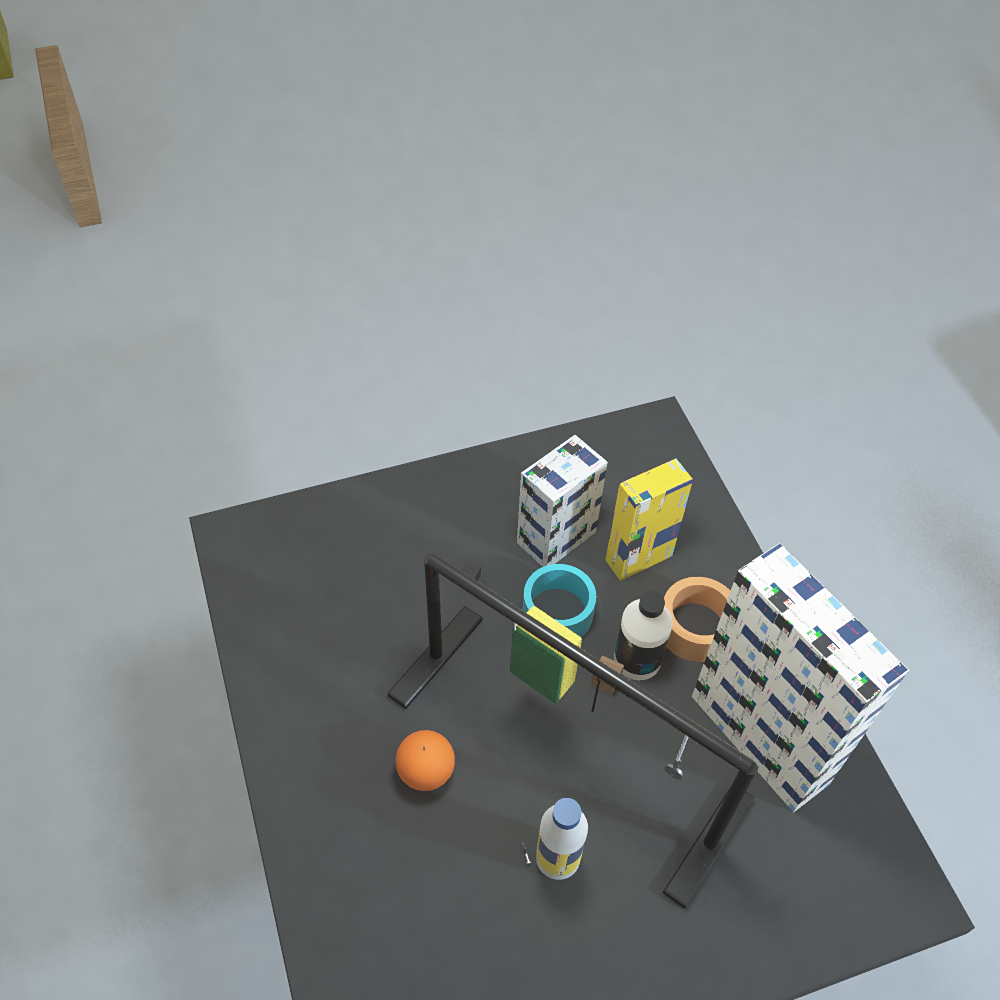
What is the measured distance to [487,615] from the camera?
4.850 feet

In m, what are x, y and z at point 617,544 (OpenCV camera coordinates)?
(0.156, 0.059, 1.472)

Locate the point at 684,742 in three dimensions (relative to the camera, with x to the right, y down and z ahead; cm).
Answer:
(19.3, 25.4, 116.0)

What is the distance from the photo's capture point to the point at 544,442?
5.426 feet

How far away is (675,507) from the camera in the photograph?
56.32 inches

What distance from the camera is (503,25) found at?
357.9cm

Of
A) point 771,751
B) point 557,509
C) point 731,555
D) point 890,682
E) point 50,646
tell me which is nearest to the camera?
point 890,682

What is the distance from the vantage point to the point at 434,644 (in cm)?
139.3

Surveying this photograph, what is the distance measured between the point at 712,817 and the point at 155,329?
6.515 feet

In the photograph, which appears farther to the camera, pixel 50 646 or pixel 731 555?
pixel 50 646

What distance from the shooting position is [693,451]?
165.0cm

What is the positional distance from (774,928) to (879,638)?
45.58 inches

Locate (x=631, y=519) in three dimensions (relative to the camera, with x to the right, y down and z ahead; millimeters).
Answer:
(166, 25, 1400)

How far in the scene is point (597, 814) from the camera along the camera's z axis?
1322mm

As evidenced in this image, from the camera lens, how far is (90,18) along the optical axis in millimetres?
3548

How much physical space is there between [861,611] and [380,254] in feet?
4.98

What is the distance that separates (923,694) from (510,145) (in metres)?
1.92

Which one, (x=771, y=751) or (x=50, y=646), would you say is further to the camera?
(x=50, y=646)

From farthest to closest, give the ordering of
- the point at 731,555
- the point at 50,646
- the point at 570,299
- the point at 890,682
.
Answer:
1. the point at 570,299
2. the point at 50,646
3. the point at 731,555
4. the point at 890,682

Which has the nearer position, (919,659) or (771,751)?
(771,751)

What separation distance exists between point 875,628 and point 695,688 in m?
1.05

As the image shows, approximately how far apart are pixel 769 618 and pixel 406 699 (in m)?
0.48

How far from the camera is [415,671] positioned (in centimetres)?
141.4
